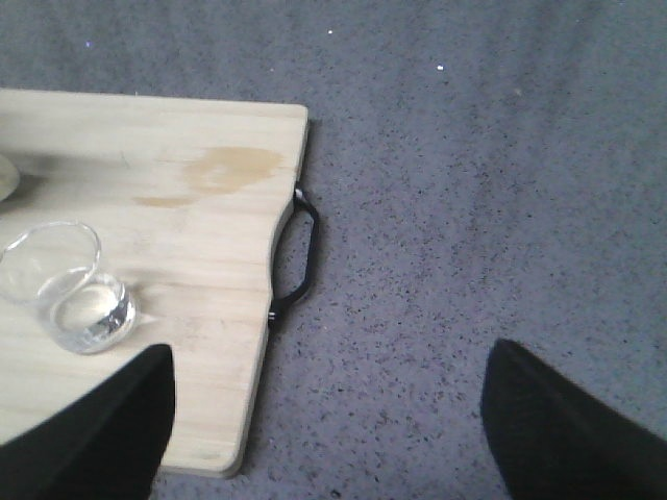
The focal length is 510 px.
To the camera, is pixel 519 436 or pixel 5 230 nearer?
pixel 519 436

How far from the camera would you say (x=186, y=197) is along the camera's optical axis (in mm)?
349

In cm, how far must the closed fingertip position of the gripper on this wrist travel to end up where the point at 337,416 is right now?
17.0

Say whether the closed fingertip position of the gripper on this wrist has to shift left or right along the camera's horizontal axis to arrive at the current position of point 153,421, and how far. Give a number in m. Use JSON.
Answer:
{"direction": "left", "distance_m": 0.033}

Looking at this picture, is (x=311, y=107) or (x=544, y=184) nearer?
(x=544, y=184)

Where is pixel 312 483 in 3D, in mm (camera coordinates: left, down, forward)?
(12, 121, 255)

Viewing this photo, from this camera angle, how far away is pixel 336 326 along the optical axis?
308 millimetres

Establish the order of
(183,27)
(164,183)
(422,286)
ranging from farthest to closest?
(183,27) → (164,183) → (422,286)

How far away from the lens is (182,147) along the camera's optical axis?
1.245 ft

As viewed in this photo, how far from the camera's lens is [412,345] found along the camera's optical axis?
0.986ft

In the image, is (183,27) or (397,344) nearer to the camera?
(397,344)

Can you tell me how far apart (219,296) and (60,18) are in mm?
403

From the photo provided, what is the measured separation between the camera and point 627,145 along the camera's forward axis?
0.405m

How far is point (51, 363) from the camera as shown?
27.5cm

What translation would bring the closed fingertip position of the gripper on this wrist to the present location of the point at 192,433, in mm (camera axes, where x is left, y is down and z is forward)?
(71, 63, 133)

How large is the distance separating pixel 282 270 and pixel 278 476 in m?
0.124

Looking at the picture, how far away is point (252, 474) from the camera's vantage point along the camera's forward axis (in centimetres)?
25.7

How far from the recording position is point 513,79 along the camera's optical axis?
1.505ft

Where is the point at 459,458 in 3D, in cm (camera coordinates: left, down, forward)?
(-6.2, 11.2, 26.2)

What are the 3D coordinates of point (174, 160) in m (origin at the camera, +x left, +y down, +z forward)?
(0.118, -0.057, 0.371)

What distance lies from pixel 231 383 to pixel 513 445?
0.645 ft

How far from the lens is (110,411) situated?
83 mm

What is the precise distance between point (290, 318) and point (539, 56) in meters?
0.351

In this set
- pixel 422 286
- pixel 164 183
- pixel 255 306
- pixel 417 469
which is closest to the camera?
pixel 417 469

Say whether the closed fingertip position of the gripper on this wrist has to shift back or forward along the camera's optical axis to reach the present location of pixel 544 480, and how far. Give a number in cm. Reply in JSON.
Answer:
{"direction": "back", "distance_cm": 3.5}

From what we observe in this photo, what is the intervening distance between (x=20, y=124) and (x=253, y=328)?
0.264 meters

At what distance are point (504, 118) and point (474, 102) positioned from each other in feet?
0.099
